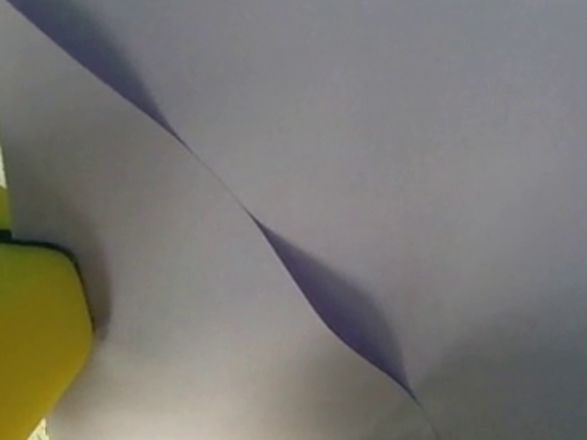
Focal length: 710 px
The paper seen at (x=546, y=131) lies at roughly 72 millimetres from the camera.
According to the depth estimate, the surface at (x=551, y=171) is 72 millimetres from the camera.
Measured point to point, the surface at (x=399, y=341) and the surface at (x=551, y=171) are 28 millimetres apart.
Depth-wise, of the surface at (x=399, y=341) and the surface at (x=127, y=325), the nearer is the surface at (x=399, y=341).
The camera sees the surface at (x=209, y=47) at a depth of 106 millimetres.
